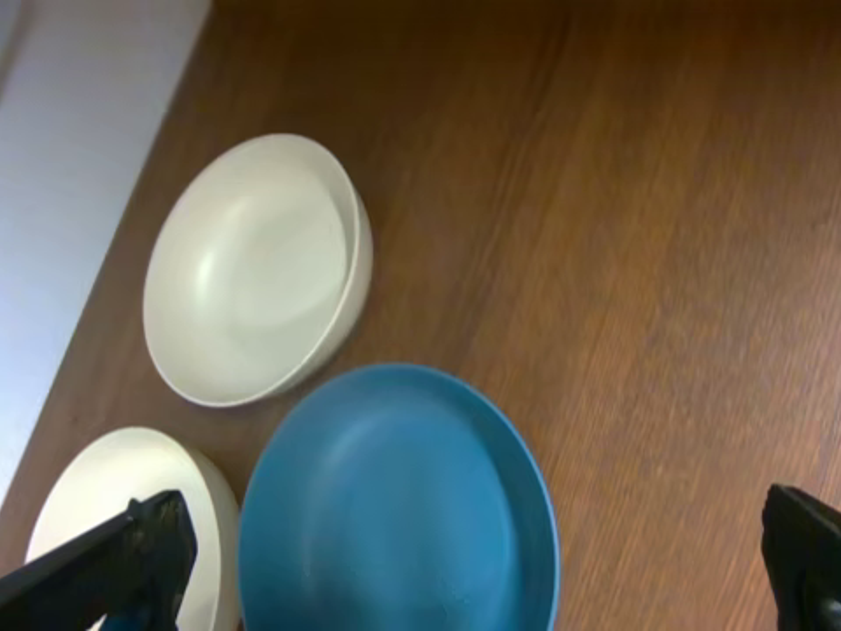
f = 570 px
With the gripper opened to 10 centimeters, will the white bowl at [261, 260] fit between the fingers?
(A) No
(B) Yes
(A)

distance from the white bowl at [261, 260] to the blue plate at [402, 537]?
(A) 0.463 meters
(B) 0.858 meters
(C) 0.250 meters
(C)

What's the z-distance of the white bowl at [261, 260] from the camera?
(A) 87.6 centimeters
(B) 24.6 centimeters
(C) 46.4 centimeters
(C)

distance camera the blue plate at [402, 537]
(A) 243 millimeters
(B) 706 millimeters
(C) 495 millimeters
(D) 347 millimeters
(D)

